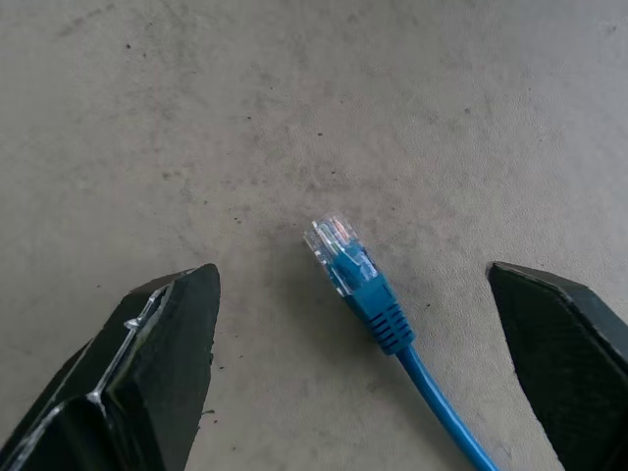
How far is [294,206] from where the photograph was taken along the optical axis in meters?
0.123

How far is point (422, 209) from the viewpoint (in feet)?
0.415

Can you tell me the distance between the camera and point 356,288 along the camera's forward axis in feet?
0.346

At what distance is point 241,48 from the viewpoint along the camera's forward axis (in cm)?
13.1

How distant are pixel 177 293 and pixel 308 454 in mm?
67

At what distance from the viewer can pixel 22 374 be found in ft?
0.346

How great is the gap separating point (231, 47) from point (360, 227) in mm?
75

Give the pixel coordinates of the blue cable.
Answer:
[358,280]

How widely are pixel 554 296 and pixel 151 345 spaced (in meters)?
0.073

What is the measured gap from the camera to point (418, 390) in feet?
0.362

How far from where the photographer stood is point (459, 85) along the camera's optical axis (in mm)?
136

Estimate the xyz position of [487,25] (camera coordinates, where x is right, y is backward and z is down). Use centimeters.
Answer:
(6.5, -13.9, -7.7)

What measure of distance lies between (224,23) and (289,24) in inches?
0.88

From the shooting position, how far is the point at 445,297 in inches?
4.68

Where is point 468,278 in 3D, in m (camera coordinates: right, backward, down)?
(0.050, -0.122, 0.013)
